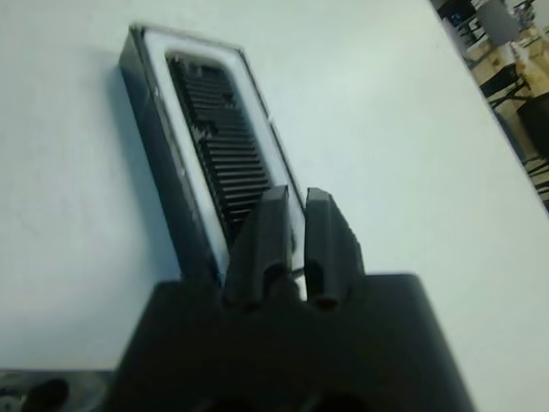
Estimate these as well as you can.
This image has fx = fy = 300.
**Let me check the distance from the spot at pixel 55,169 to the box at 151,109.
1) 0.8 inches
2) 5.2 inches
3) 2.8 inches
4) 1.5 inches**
4)

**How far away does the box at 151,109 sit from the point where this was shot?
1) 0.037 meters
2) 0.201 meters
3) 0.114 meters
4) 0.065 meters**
3)

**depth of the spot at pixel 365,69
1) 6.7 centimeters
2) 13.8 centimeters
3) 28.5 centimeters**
3)

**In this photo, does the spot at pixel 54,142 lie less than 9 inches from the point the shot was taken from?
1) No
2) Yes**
2)

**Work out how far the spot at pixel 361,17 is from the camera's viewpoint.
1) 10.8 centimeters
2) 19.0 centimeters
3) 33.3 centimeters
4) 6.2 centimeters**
3)

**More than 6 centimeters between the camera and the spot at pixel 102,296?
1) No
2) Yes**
2)

